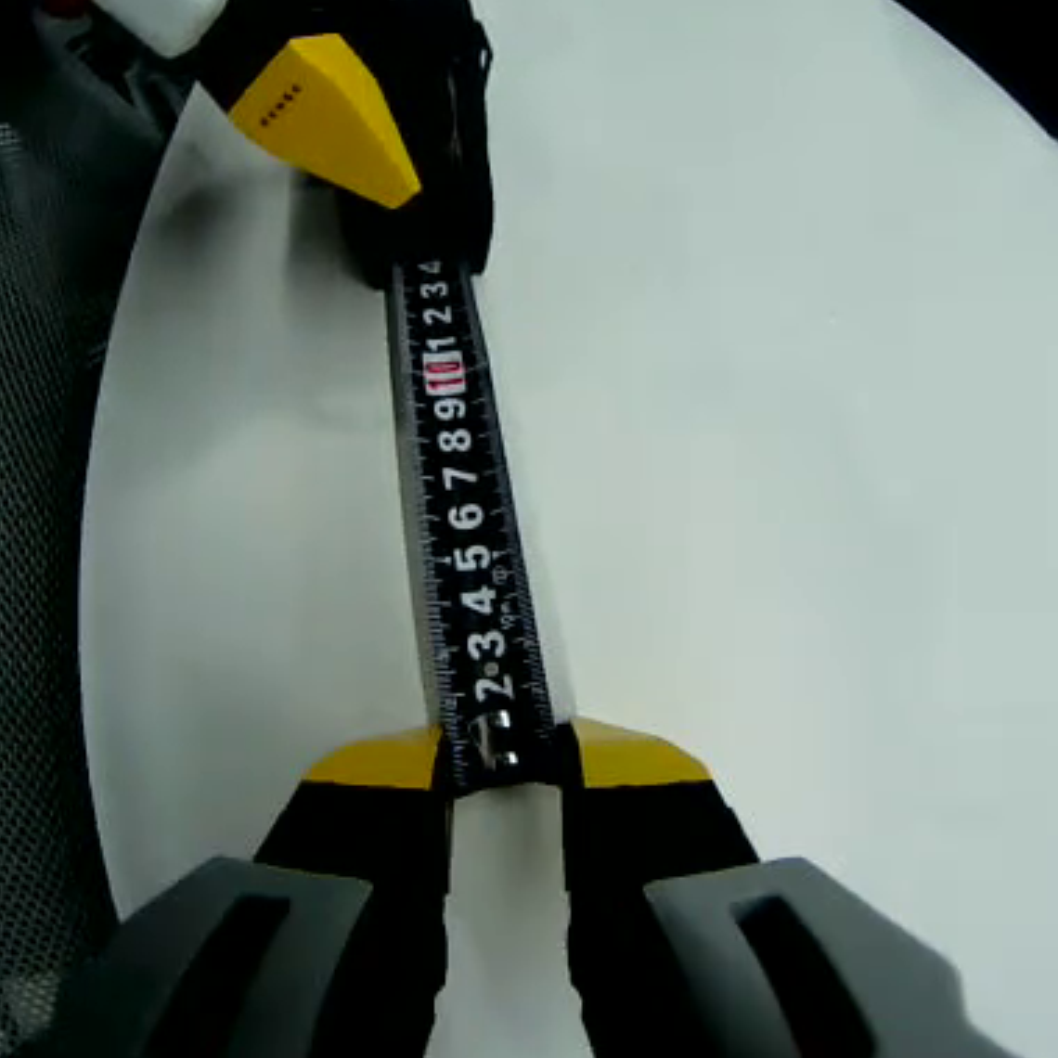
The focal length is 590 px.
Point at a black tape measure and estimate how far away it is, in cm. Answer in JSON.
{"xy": [471, 580], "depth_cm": 12.9}
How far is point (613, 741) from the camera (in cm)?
9.2
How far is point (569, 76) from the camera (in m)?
0.229
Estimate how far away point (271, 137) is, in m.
0.117
